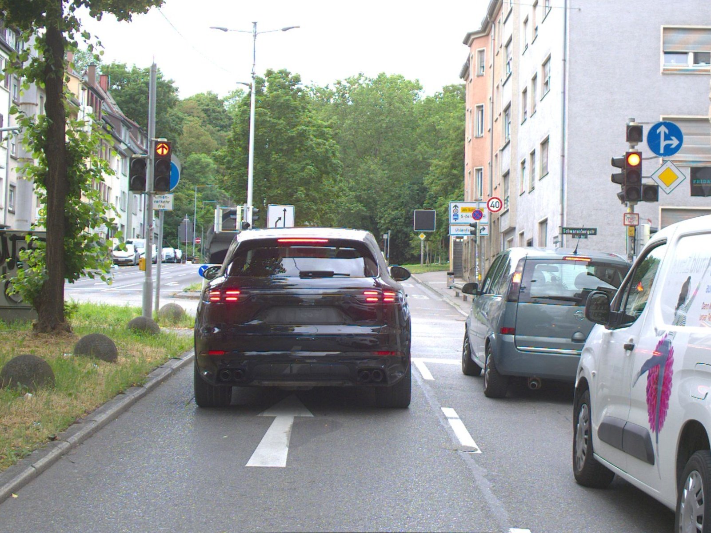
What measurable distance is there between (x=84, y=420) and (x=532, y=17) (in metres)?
49.5

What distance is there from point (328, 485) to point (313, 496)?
1.10ft

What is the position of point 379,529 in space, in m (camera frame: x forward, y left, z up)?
(8.33, -0.13, -1.43)

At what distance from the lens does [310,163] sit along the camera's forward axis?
70419 millimetres

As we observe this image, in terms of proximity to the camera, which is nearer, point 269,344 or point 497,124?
point 269,344

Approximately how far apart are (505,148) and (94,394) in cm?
5668

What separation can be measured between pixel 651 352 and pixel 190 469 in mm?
3470

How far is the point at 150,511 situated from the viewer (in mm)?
8674

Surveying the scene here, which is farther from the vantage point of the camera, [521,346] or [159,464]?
[521,346]

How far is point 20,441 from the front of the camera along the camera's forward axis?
10.5 m

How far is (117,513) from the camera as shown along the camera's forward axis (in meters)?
8.62

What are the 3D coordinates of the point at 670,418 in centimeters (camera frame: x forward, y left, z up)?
(781, -161, -77)

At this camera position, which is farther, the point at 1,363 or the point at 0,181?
the point at 0,181

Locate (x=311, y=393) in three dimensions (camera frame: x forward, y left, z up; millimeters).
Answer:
(13806, 399, -1148)

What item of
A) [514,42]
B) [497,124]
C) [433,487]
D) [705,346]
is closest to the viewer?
[705,346]

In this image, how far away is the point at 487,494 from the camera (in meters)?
9.61

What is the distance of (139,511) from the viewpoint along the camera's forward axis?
340 inches

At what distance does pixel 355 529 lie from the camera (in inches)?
325

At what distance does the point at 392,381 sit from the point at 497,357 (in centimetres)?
294

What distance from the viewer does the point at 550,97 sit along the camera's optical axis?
52736 mm

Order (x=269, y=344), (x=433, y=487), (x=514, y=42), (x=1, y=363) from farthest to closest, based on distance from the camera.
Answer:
(x=514, y=42) → (x=1, y=363) → (x=269, y=344) → (x=433, y=487)

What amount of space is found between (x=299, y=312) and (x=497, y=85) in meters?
61.5

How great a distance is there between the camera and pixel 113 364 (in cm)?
1651
